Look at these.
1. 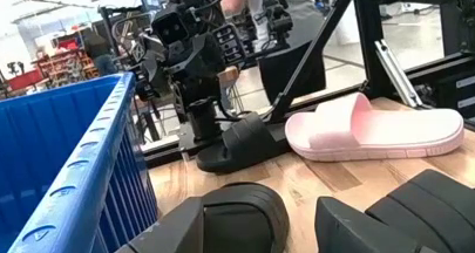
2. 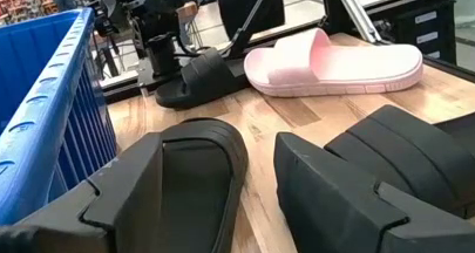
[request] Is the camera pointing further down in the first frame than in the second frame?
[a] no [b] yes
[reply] a
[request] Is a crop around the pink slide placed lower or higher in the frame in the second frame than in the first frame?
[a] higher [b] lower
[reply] a
